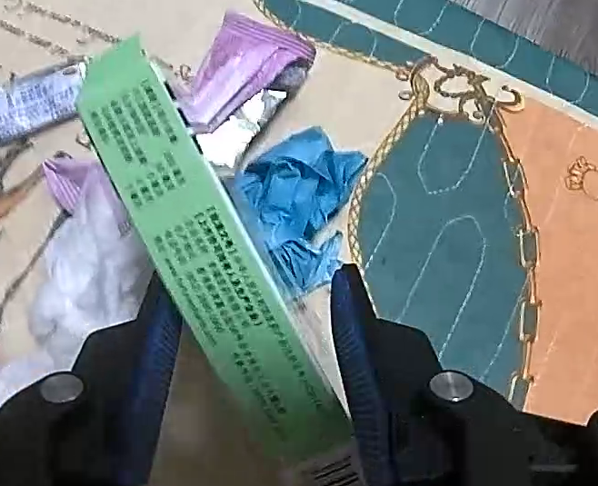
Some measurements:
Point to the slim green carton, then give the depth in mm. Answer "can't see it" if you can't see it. 201,228, 96 mm
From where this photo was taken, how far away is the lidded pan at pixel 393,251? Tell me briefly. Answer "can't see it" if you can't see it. can't see it
